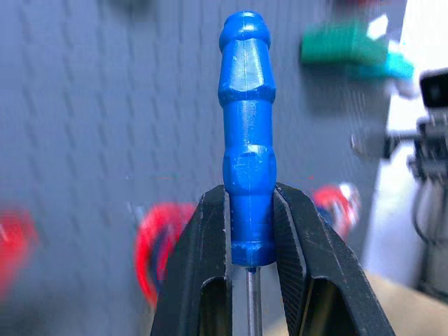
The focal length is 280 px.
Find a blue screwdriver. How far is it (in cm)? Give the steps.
Location: (246, 91)
Edges: (223, 173), (276, 173)
Span in the image = 276 − 223 = 53 px
Physical span ≈ 1.9 cm
Distance from the camera = focal length × physical span / span in the image = 280 × 1.9 / 53 = 10.0 cm
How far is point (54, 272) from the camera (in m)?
0.22
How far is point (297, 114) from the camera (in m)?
0.37
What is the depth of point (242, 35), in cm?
10.0
